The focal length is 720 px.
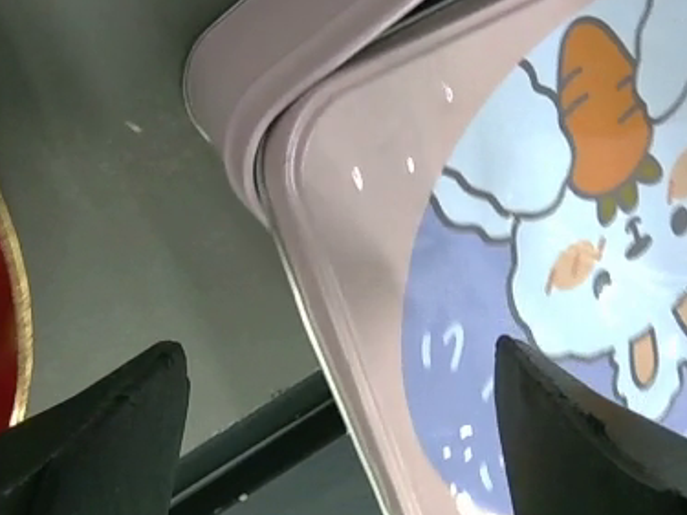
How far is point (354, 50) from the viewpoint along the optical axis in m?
0.145

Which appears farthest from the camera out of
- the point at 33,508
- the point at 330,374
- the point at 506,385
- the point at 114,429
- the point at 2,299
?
the point at 2,299

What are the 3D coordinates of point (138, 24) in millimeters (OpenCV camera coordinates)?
(-52, -59, 182)

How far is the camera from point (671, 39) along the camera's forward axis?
18.2cm

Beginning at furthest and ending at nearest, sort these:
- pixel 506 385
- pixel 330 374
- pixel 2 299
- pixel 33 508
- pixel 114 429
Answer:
1. pixel 2 299
2. pixel 330 374
3. pixel 506 385
4. pixel 114 429
5. pixel 33 508

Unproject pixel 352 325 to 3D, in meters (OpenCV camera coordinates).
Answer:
(0.002, 0.015, 0.163)

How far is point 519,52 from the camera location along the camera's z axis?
0.160 meters

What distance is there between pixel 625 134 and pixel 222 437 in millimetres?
186

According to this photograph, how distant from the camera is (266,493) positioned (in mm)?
303

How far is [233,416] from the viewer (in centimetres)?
27.2

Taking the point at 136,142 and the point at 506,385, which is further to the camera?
the point at 136,142

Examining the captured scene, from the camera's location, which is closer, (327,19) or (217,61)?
(327,19)

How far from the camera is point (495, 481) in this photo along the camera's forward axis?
7.90 inches

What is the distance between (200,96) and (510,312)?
0.097 metres

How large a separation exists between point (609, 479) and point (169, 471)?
83 mm

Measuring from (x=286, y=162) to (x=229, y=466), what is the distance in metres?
0.191

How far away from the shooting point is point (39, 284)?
0.689ft

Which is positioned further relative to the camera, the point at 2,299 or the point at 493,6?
the point at 2,299

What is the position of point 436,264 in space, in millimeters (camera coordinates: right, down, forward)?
(22, 2, 173)

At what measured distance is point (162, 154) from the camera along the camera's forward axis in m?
0.203

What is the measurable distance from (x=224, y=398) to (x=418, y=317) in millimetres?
117

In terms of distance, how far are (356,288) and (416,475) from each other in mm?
56

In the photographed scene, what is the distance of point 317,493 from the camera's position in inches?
12.38
